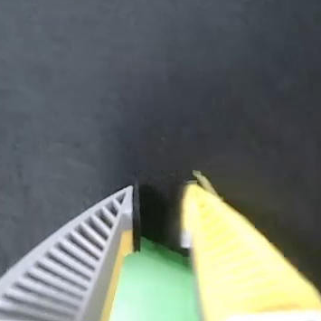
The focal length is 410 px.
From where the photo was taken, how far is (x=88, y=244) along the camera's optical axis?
0.329 feet

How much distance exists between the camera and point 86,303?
0.085 m

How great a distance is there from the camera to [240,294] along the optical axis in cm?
8.7

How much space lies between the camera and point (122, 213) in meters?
0.112

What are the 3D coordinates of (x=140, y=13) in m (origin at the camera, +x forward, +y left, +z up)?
(0.127, 0.006, 0.046)

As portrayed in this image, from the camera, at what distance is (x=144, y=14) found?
0.417ft

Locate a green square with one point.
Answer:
(156, 304)

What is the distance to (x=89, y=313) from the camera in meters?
0.087

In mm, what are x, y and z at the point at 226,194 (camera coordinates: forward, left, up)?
(140, -22, -11)

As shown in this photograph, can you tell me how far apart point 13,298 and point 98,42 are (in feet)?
0.264

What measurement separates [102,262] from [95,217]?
1.6 cm

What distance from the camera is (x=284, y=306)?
3.31 inches

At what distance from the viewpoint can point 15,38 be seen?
132 millimetres
